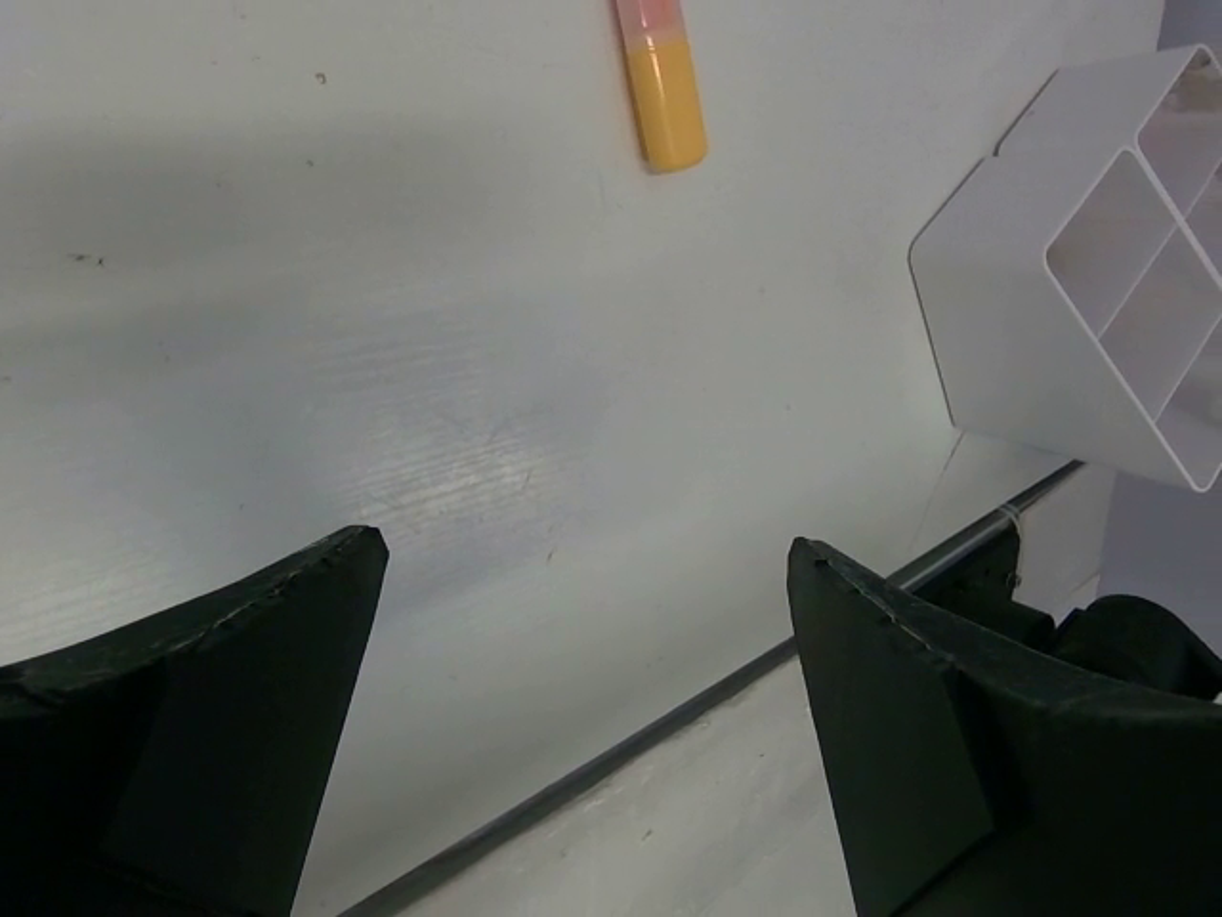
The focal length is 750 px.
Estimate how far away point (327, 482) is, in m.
0.232
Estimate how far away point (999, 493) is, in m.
0.549
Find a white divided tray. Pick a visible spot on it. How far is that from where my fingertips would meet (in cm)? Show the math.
Where the fingertips would meet: pixel (580, 549), depth ≈ 14.9 cm
White divided tray: pixel (1100, 362), depth ≈ 35.7 cm
Forward = object depth − fingertip depth = 35.7 − 14.9 = 20.8 cm
Right of the fingertips ≈ 24.2 cm
Down from the fingertips ≈ -6.6 cm
Distance = √(forward² + right² + down²) = √(20.8² + 24.2² + (-6.6)²) = 32.6 cm
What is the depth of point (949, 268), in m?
0.383
